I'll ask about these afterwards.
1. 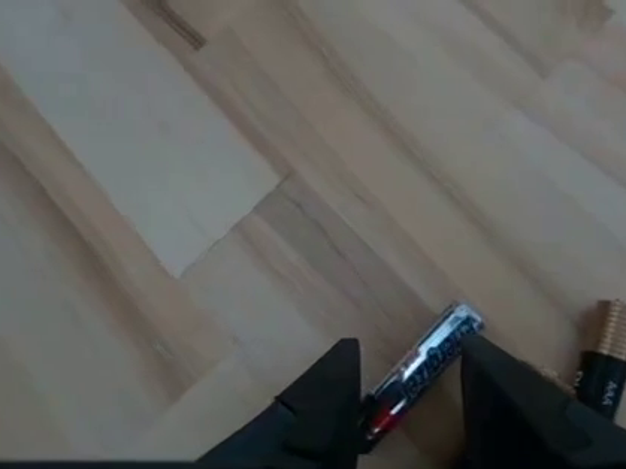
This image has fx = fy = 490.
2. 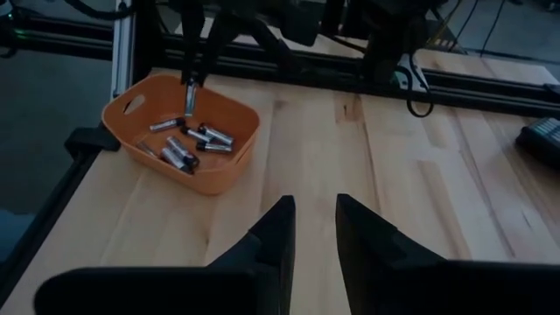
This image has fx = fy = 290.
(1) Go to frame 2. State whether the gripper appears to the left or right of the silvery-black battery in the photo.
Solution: Right.
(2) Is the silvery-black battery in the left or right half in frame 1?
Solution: Right.
